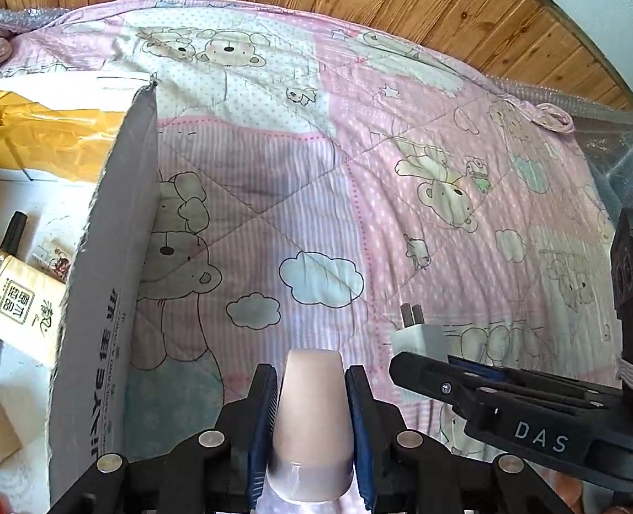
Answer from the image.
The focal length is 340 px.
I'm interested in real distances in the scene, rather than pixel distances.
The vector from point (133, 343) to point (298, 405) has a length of 153mm.
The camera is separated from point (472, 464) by 66mm.
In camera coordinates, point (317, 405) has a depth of 92mm.
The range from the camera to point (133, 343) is 194mm.
